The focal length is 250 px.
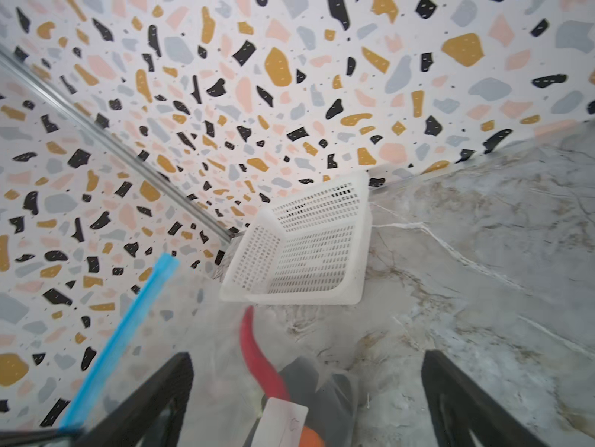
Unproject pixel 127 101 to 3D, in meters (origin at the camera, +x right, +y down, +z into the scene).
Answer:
(-0.440, -0.296, 0.665)

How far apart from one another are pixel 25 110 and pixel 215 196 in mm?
500

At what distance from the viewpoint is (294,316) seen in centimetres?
53.7

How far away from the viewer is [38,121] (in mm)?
683

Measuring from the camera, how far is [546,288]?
0.296 meters

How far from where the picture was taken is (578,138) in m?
0.370

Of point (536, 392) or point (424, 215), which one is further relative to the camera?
point (424, 215)

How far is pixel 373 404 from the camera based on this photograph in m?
0.346

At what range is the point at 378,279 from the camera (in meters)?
0.455

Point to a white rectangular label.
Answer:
(284, 421)

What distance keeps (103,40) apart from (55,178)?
36.6 centimetres

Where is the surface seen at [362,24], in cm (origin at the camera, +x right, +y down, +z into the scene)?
(10.6, -30.3, 40.0)

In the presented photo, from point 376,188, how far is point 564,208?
35.1cm

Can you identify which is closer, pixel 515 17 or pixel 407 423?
pixel 407 423

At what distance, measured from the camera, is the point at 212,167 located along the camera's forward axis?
761mm

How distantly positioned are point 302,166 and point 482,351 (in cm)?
50.8

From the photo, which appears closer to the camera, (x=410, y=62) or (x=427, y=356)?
(x=427, y=356)

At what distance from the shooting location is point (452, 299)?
356mm
